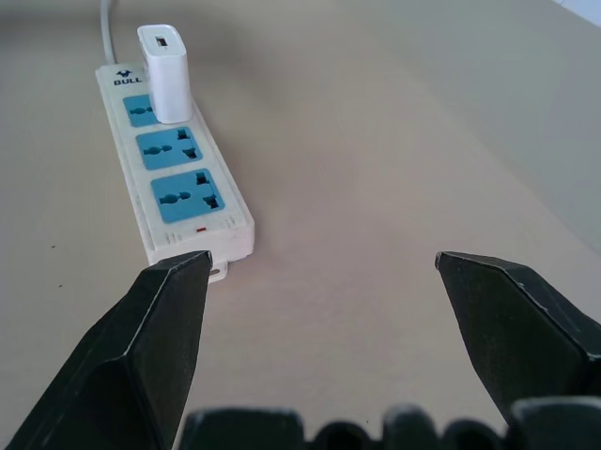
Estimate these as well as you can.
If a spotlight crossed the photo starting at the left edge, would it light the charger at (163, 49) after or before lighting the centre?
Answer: before
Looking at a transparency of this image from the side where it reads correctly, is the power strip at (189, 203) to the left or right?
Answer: left
